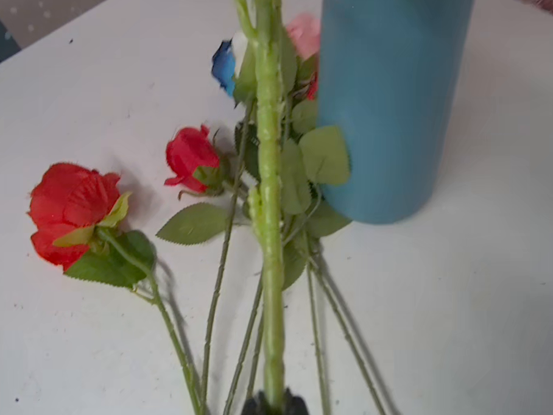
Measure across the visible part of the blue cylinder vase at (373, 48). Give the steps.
Actual size ≈ 7.8 cm
Edge pixels: (321, 42), (461, 60)
Size in pixels = sqrt((461 - 321)^2 + (60 - 42)^2) = 141 px
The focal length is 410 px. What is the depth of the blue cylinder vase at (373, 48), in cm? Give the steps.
Depth = focal length * actual size / size in pixels = 410 * 7.8 / 141 = 22.7 cm
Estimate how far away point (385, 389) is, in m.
0.286
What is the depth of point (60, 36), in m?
0.536
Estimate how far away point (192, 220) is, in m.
0.344
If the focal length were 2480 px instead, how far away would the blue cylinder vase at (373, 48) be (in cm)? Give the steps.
Depth = focal length * actual size / size in pixels = 2480 * 7.8 / 141 = 137.2 cm
